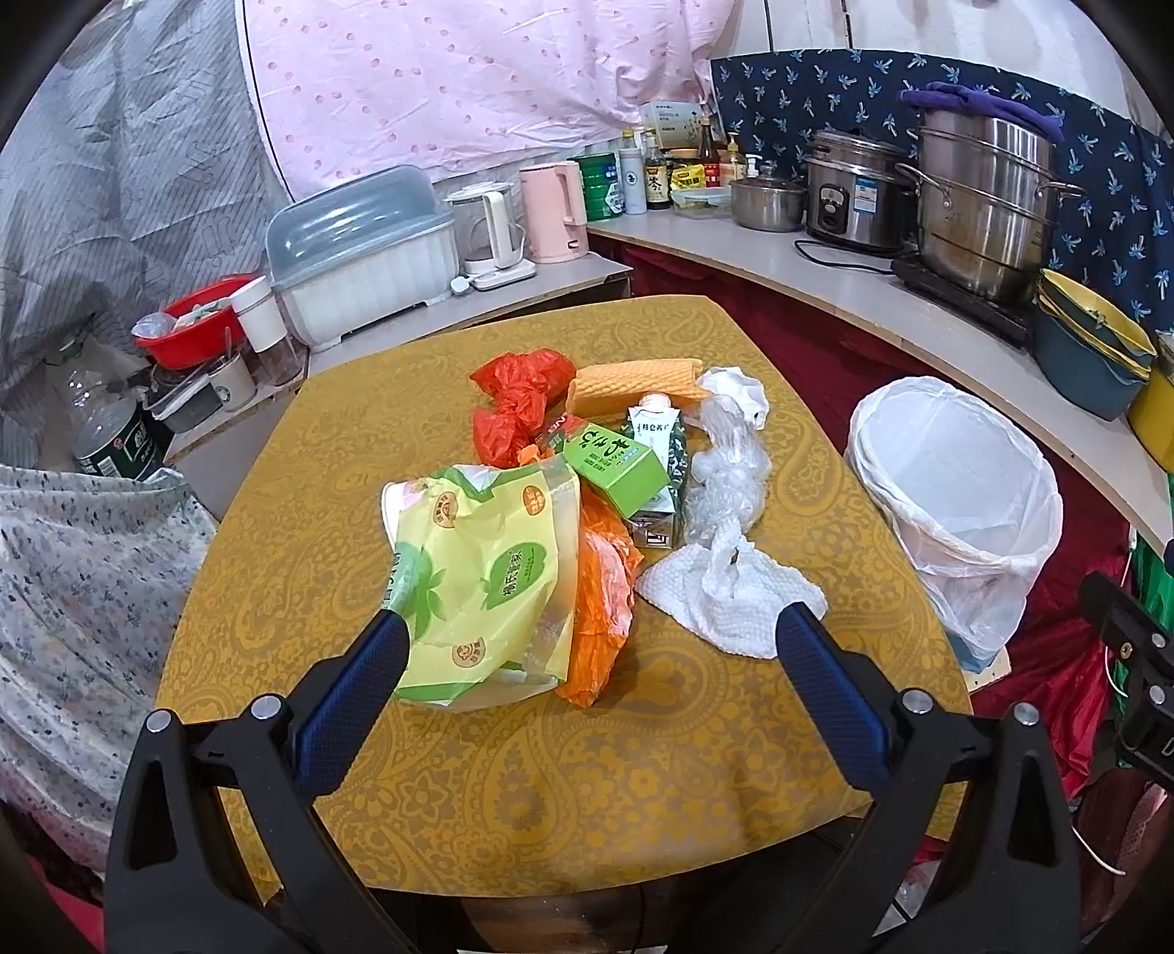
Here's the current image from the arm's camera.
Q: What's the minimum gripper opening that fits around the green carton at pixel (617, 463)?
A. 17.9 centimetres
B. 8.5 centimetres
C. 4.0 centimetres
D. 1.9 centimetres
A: C
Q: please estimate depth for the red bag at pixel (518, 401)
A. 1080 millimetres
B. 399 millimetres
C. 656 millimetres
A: B
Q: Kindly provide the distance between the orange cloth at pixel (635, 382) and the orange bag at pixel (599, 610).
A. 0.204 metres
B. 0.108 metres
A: A
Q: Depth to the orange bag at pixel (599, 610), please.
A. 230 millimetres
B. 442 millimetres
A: A
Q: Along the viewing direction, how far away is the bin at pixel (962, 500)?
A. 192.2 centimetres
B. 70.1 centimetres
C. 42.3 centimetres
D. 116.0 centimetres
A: C
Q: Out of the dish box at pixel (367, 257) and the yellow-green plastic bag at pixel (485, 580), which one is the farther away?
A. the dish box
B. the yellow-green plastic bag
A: A
